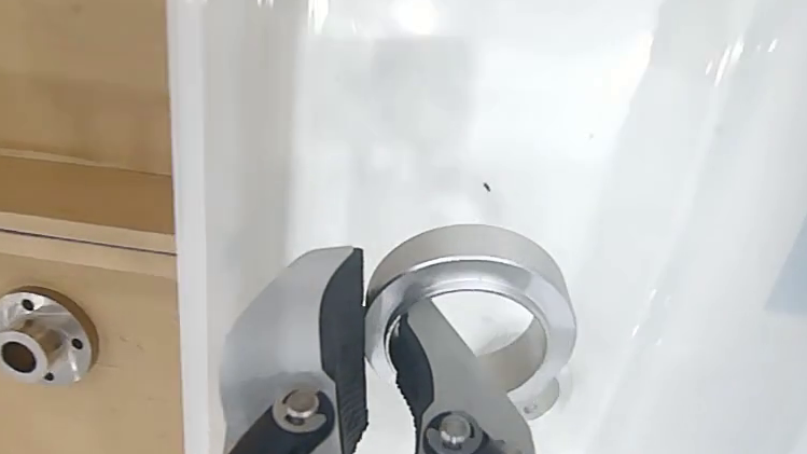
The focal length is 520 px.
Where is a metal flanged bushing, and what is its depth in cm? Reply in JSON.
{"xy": [38, 330], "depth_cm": 25.5}
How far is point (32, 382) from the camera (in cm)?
28.3
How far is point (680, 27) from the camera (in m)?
0.197
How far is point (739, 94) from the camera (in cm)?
20.5
